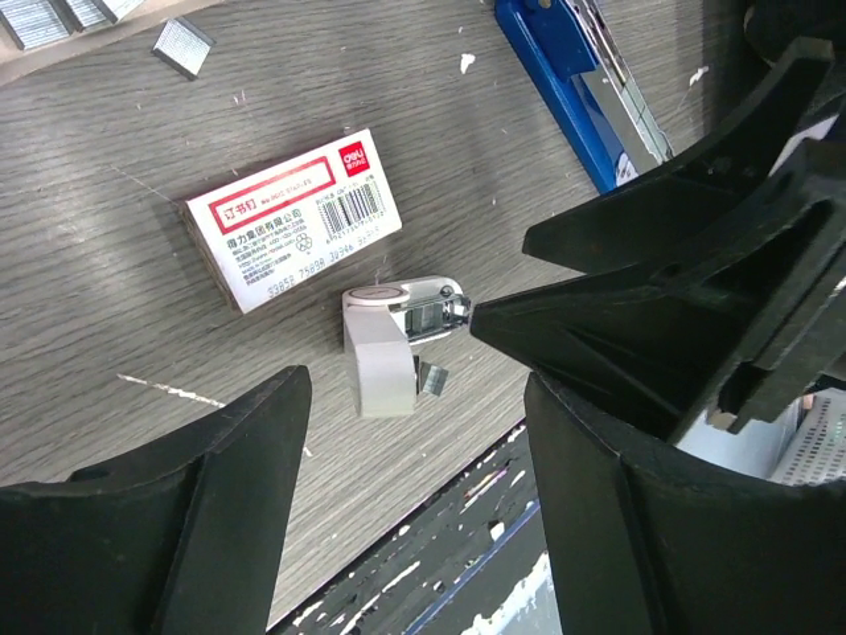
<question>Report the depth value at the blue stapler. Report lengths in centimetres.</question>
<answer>25.5 cm</answer>
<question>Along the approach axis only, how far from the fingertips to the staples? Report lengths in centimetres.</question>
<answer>7.6 cm</answer>
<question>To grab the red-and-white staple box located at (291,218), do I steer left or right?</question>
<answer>left</answer>
